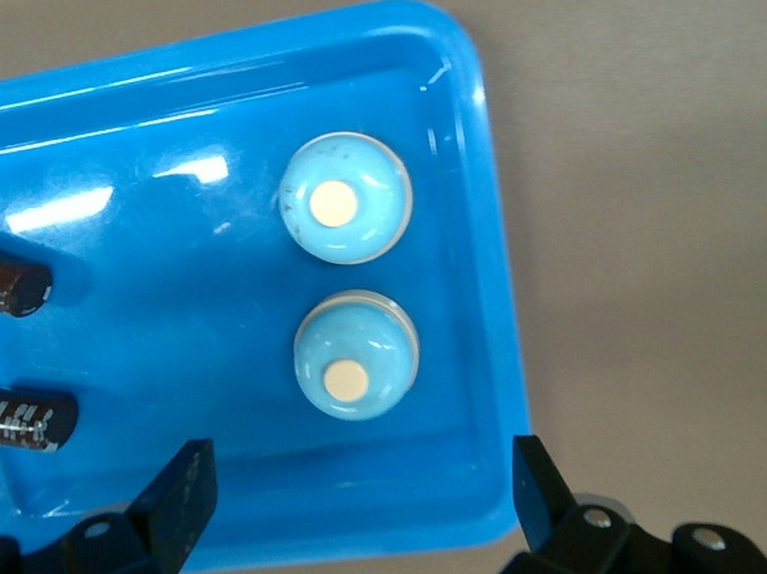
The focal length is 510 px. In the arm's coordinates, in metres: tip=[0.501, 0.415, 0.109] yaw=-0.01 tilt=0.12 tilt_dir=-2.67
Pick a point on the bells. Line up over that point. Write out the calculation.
Bells: pixel (343, 199)
Where the gripper would land: (388, 363)
Offset right in the image ≈ -0.017 m
Offset up in the image ≈ 0.076 m
Image right, in the arm's axes = (cos(yaw), sin(yaw)) = (cos(-0.01), sin(-0.01)) = (1.000, -0.010)
Image up, in the arm's axes = (-sin(yaw), cos(yaw)) = (0.010, 1.000)
Move = offset right × image right + offset up × image up = -0.017 × (1.000, -0.010) + 0.076 × (0.010, 1.000) = (-0.016, 0.076) m
New position = tip + move = (0.501, 0.415) + (-0.016, 0.076) = (0.485, 0.491) m
Length of the move = √((-0.016)² + 0.076²) = 0.078 m
Lined up already (within 0.02 m)? 0.078 ≥ 0.02, so no
